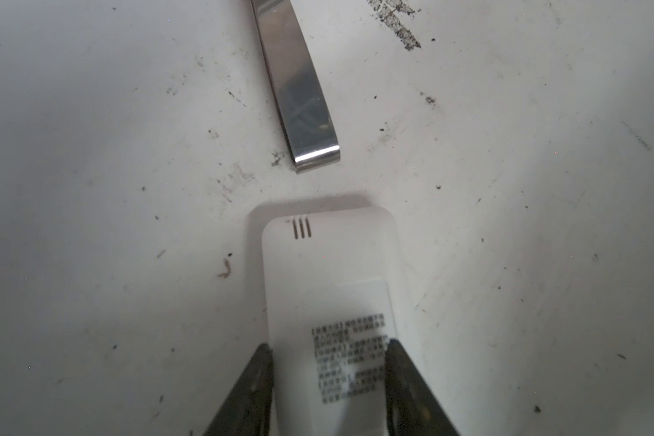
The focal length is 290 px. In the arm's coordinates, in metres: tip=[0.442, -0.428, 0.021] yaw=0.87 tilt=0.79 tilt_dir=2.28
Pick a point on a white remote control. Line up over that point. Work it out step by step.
White remote control: pixel (328, 276)
Where the gripper would land: (323, 356)
Offset right in the image ≈ 0.003 m
Offset up in the image ≈ 0.023 m
Image right, in the arm's axes = (cos(yaw), sin(yaw)) = (cos(0.87), sin(0.87)) = (0.645, 0.764)
Image up, in the arm's axes = (-sin(yaw), cos(yaw)) = (-0.764, 0.645)
Move = offset right × image right + offset up × image up = 0.003 × (0.645, 0.764) + 0.023 × (-0.764, 0.645) = (-0.016, 0.017) m
New position = tip + move = (0.442, -0.428) + (-0.016, 0.017) = (0.426, -0.411) m
Length of the move = √((-0.016)² + 0.017²) = 0.023 m
Lined up before moving (within 0.02 m)? 0.023 ≥ 0.02, so no
